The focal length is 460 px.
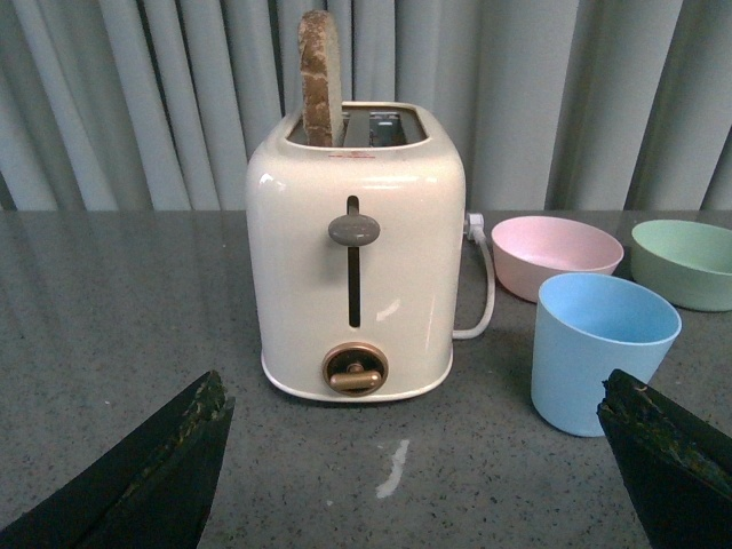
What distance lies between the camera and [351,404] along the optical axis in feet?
0.997

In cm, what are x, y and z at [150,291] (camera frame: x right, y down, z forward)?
(-20.6, 0.9, 43.6)

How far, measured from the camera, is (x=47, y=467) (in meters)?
0.261

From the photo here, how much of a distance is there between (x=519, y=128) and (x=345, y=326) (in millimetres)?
426

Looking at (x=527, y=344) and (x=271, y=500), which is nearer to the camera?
(x=271, y=500)

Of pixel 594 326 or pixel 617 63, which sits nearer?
pixel 594 326

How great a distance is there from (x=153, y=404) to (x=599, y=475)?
281 mm

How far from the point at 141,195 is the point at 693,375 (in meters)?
0.655

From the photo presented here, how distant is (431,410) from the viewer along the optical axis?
300mm

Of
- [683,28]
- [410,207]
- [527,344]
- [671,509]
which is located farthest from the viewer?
[683,28]

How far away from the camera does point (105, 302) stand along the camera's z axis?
0.418 m

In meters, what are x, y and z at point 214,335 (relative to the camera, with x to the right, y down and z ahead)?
(-0.123, 0.044, 0.371)

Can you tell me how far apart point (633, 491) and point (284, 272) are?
0.626ft

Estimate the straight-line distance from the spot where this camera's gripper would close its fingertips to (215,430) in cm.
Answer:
4.3

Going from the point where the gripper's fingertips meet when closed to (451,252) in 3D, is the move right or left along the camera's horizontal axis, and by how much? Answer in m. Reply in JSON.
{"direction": "right", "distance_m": 0.037}

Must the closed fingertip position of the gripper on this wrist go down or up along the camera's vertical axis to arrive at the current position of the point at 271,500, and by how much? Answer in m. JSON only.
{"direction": "down", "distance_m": 0.099}

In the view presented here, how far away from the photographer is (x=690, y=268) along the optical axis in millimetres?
384

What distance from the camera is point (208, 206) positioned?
2.025ft

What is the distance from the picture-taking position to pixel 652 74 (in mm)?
527

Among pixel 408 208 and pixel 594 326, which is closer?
pixel 408 208

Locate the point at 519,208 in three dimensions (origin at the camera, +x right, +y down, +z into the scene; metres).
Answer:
(0.212, -0.100, 0.628)

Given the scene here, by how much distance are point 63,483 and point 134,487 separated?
9.62 inches

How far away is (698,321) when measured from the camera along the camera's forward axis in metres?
0.390

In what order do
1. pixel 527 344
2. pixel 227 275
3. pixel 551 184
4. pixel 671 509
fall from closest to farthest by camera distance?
pixel 671 509, pixel 527 344, pixel 227 275, pixel 551 184

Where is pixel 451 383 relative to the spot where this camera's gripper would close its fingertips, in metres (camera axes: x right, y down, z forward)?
(0.050, 0.054, 0.221)

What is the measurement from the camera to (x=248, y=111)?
54.9 centimetres

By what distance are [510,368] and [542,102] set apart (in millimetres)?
365
